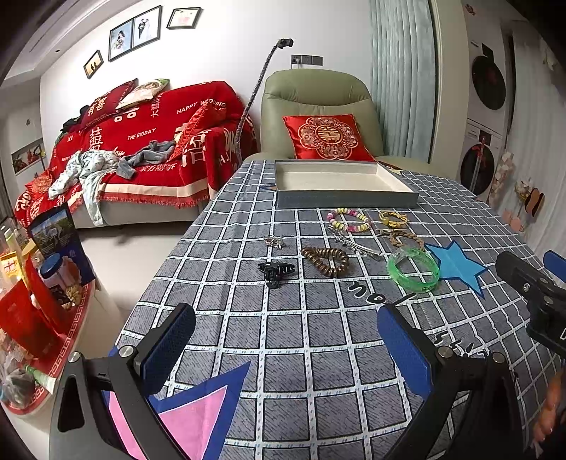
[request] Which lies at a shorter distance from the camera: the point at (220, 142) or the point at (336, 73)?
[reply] point at (220, 142)
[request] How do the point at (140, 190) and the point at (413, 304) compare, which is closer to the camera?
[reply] point at (413, 304)
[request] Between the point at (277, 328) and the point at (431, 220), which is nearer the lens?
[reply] point at (277, 328)
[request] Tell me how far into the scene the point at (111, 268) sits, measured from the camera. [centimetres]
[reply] 103.8
